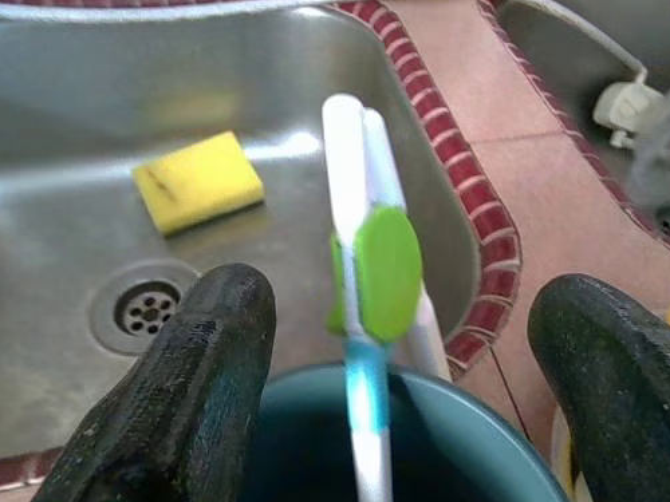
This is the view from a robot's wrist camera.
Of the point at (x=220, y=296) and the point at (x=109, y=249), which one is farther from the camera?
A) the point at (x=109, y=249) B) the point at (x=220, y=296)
A)
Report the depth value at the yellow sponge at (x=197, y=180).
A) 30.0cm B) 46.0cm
B)
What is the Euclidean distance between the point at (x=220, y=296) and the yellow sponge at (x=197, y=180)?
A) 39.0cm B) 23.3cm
A)
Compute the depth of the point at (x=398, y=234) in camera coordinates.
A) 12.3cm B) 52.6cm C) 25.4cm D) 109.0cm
A)
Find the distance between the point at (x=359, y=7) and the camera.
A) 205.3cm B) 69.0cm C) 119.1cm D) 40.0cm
D)
